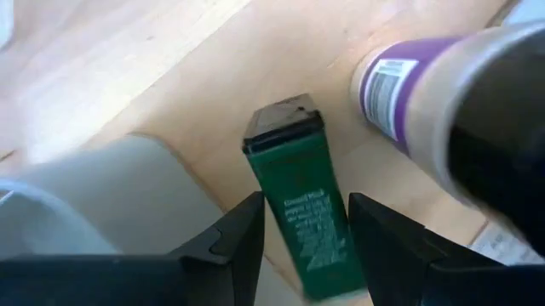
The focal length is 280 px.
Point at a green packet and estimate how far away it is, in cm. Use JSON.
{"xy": [284, 143], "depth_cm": 9.4}
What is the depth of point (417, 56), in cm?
8.9
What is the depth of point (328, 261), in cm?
11.0
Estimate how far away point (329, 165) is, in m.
0.097
